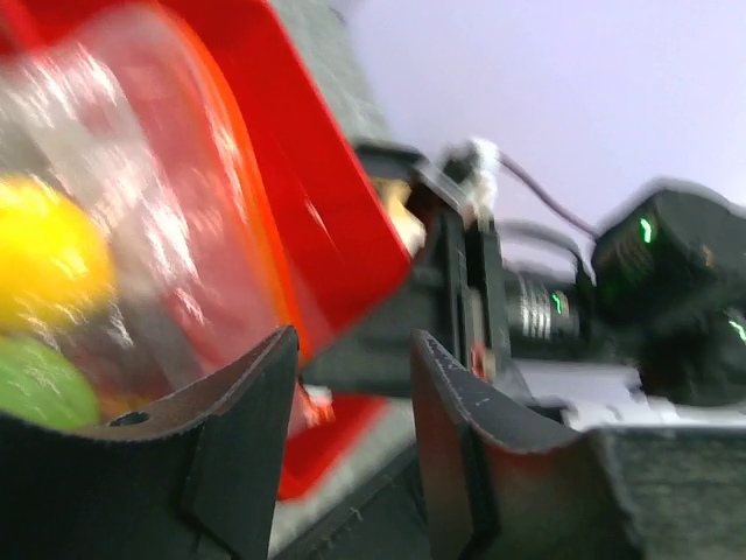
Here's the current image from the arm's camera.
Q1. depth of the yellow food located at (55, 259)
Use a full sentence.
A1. The depth of the yellow food located at (55, 259) is 22.2 centimetres.

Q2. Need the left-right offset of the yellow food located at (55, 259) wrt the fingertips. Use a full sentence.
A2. The sideways correction needed to align the end effector with the yellow food located at (55, 259) is 15.0 centimetres left.

